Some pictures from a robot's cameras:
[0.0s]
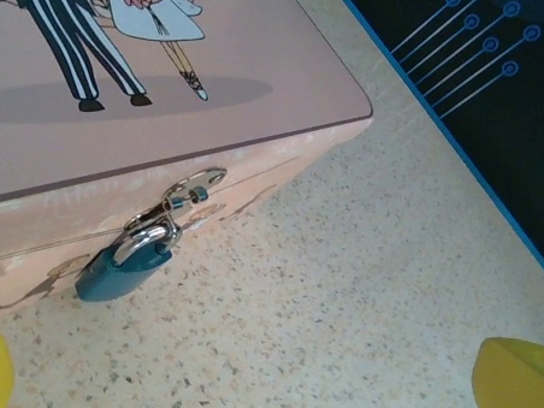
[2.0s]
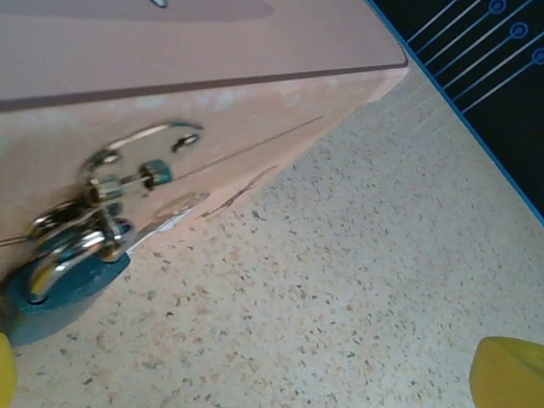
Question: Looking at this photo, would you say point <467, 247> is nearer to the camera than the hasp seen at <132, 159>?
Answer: no

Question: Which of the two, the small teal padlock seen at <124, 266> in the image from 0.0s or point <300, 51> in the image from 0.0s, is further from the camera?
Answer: point <300, 51> in the image from 0.0s

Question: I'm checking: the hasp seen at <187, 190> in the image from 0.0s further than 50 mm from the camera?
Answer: yes

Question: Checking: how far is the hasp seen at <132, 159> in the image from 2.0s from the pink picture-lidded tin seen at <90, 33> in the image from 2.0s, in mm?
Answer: 20 mm

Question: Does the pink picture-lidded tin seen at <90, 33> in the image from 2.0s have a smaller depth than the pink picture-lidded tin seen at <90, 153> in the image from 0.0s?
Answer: yes

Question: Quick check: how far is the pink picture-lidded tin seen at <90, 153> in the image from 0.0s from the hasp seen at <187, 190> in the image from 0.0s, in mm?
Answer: 37 mm

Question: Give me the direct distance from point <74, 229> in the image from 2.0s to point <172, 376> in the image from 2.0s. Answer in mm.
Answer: 76 mm

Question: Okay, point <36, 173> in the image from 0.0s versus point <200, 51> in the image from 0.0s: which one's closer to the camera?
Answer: point <36, 173> in the image from 0.0s

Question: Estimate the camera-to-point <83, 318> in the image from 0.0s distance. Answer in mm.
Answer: 164 mm

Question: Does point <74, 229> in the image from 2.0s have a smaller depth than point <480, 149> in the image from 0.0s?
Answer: yes

